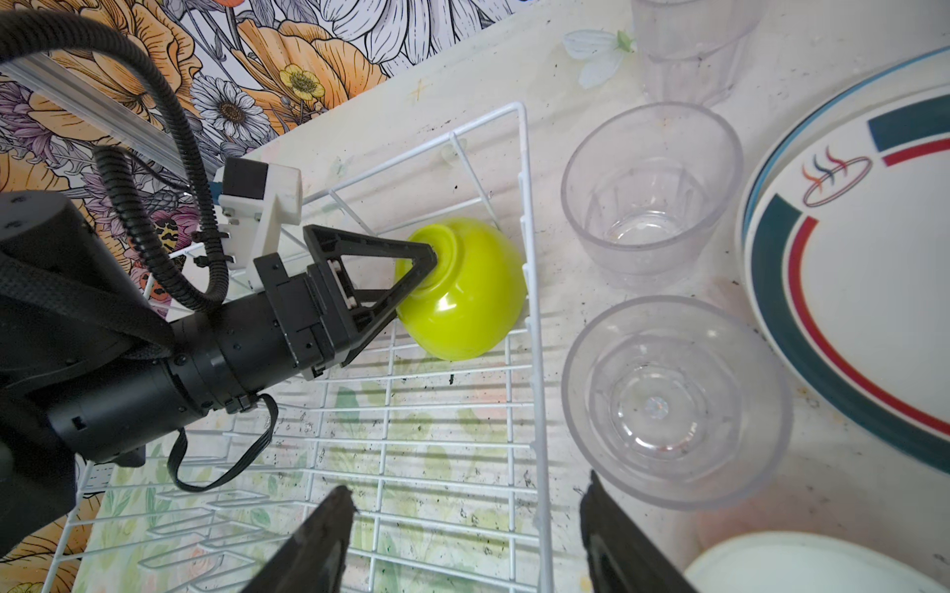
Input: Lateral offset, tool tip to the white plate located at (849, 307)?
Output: Right by 0.188m.
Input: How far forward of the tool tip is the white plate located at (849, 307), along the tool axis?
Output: Approximately 0.082m.
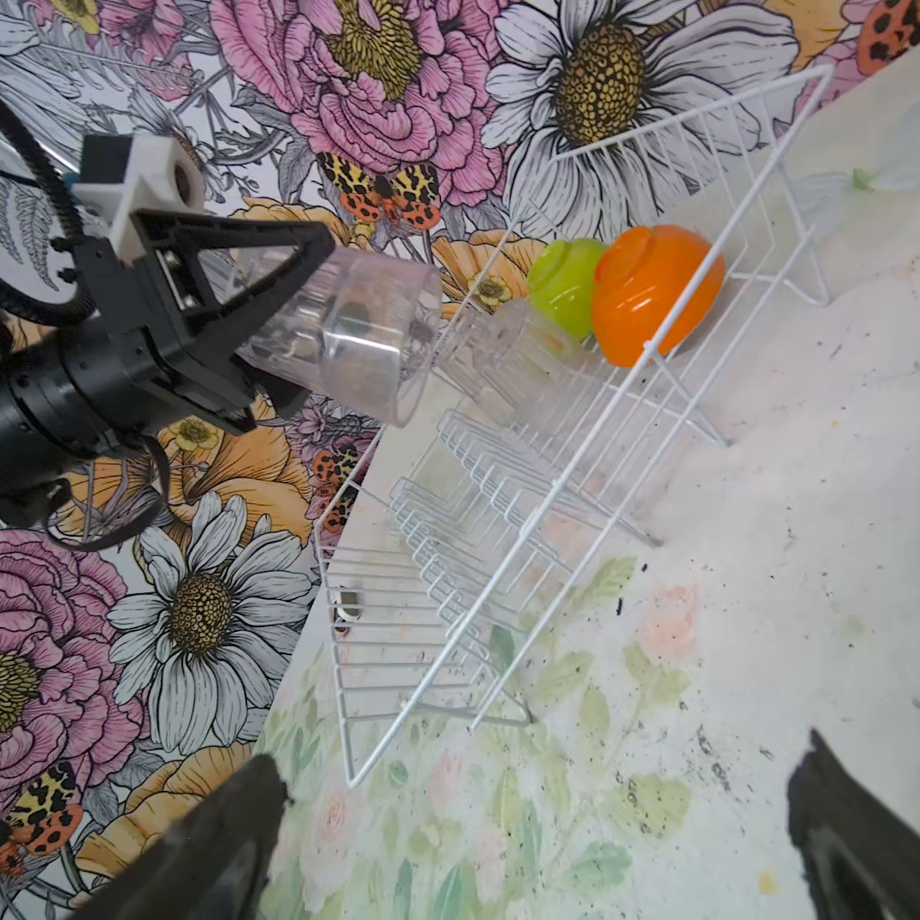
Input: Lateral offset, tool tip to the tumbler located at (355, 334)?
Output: Left by 0.084m.
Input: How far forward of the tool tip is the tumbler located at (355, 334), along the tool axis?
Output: Approximately 0.193m.
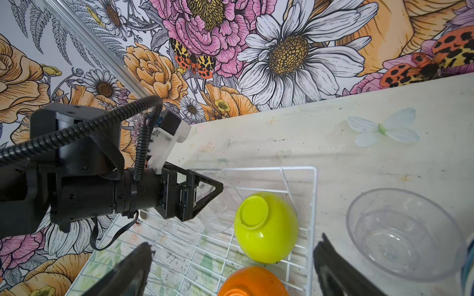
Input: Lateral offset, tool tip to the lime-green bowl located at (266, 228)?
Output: Right by 0.052m.
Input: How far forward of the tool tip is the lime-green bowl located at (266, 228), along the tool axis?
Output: Approximately 0.109m.
